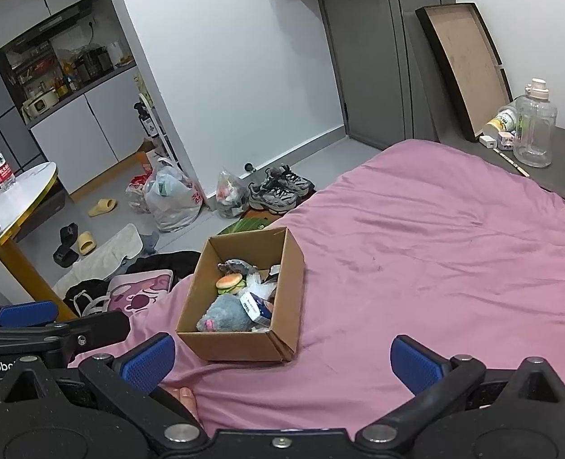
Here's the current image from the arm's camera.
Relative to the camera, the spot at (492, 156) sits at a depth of 76.6 cm.
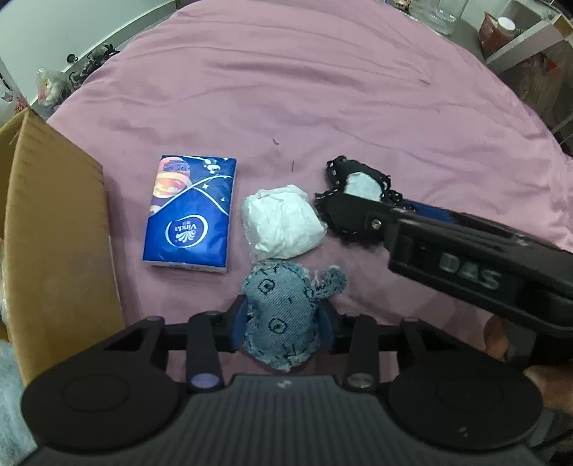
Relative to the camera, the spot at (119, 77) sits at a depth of 19.6 cm.
